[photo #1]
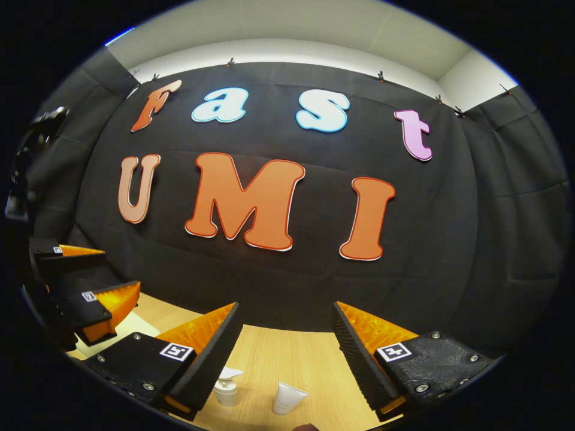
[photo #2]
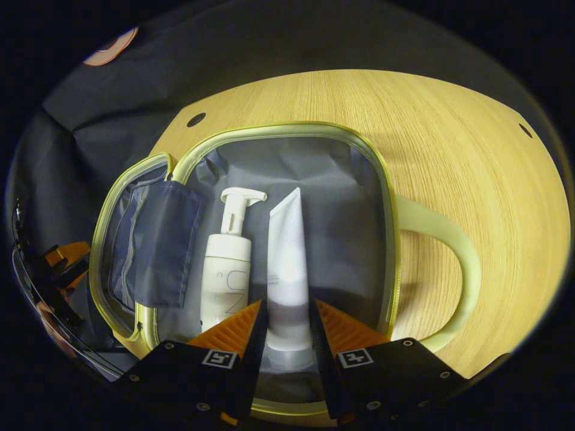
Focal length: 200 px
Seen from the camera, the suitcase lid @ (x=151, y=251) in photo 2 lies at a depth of 16.6cm.
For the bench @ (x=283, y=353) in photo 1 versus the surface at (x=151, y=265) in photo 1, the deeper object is the surface at (x=151, y=265) in photo 1.
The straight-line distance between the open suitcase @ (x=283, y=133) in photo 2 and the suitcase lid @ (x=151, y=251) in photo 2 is 19.8cm.
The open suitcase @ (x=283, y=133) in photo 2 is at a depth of 17.6cm.
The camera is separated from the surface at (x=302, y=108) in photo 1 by 60.3cm.
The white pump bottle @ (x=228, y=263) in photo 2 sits 16.0cm from the camera.
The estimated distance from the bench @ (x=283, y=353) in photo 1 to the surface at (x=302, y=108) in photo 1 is 94.5cm.
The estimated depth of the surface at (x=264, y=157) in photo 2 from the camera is 20.9cm.
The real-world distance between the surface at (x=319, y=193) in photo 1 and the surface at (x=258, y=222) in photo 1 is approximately 20.9cm.
